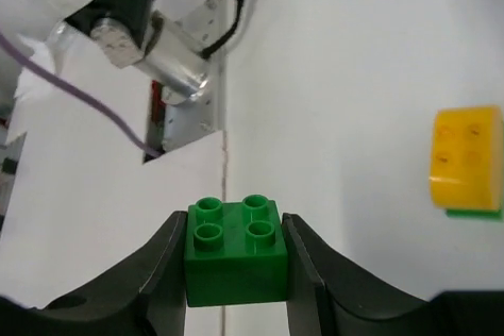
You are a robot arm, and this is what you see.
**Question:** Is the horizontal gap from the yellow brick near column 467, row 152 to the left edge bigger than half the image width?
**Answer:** yes

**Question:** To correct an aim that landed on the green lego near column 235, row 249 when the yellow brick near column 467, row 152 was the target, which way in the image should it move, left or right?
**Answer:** right

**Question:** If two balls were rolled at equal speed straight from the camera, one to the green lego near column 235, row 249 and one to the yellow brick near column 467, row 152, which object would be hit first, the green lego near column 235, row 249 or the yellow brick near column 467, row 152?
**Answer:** the green lego

